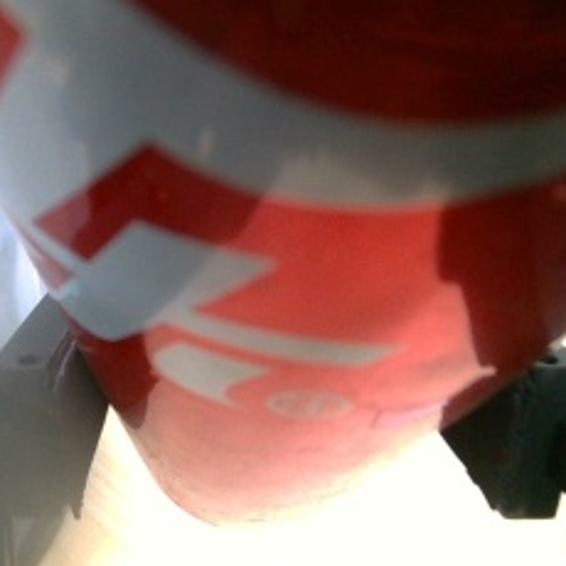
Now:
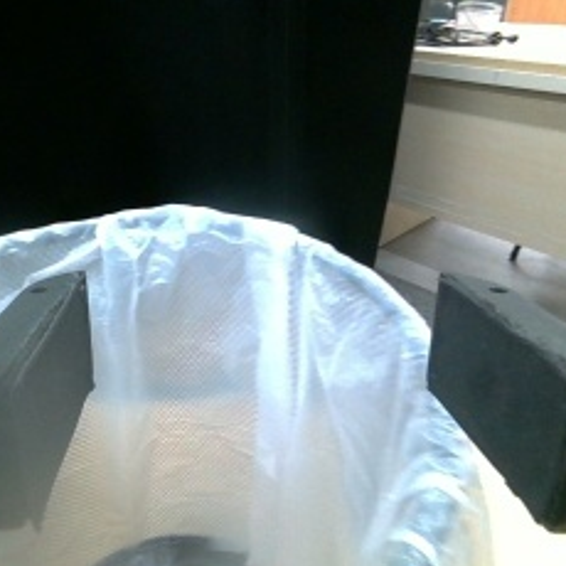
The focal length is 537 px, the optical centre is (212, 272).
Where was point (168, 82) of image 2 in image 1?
out of view
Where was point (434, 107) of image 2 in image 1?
out of view
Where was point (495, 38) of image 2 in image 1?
out of view
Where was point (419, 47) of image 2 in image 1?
out of view
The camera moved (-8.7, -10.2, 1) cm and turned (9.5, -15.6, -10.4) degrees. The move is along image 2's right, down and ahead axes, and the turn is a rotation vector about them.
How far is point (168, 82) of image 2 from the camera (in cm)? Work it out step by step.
Match in image 1: out of view, so can't triangulate
Depth by eye ≈ 142.8 cm
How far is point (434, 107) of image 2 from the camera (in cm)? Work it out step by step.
Match in image 1: out of view, so can't triangulate
Depth by eye ≈ 161.3 cm
